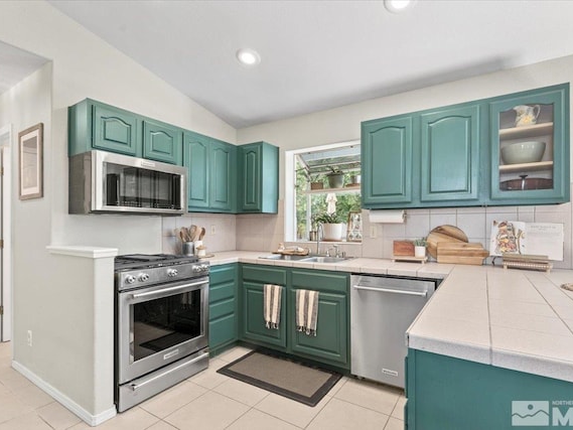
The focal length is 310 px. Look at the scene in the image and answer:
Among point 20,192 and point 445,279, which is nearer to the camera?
point 445,279

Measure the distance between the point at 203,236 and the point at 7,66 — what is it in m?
2.15

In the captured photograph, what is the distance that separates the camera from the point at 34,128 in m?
2.48

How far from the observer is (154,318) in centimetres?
229

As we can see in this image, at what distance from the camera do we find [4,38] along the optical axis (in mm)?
2158

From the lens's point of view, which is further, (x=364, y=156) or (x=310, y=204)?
(x=310, y=204)

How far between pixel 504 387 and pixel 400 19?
2.20 m

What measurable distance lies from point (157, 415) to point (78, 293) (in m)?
0.96

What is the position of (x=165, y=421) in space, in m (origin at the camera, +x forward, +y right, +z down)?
(1.95, -0.76, 1.30)

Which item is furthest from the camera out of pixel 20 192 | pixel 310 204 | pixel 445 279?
pixel 310 204

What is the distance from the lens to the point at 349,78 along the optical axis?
2.72m

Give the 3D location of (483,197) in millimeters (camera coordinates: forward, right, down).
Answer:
(2221, 1461, -127)

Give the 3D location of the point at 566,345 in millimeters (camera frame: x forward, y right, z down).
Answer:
(808, 760, 355)

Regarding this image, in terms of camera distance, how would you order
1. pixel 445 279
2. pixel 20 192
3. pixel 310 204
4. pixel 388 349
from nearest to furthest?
pixel 445 279 < pixel 388 349 < pixel 20 192 < pixel 310 204

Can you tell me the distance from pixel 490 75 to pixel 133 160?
2946 millimetres

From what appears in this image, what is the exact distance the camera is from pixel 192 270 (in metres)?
2.55

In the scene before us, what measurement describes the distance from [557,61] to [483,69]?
469 mm

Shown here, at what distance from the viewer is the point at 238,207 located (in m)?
3.57

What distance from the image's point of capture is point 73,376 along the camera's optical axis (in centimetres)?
209

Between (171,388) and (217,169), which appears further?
(217,169)

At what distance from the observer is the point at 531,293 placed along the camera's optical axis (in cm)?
143

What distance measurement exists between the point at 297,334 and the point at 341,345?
414mm

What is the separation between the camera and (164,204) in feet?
8.76
